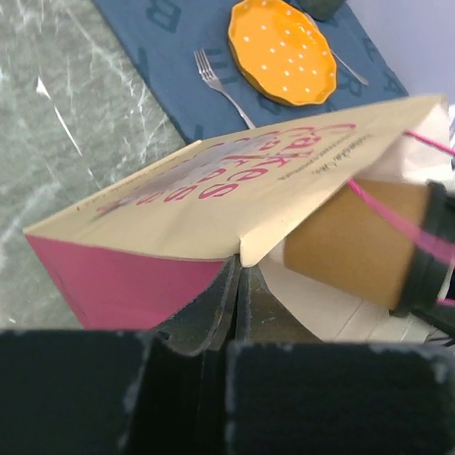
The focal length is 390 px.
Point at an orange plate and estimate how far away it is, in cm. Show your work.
Location: (283, 55)
Edges: (236, 4), (324, 100)
Size in pixels = √((324 − 236)² + (100 − 4)²) = 130 px
Real size ≈ 19.4 cm
Distance from the camera = focal length × real size ÷ size in pixels = 390 × 19.4 ÷ 130 = 58.2 cm
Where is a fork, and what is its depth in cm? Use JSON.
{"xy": [206, 71], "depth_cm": 52.5}
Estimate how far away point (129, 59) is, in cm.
47.8
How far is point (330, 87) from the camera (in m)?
0.624
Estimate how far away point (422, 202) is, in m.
0.219
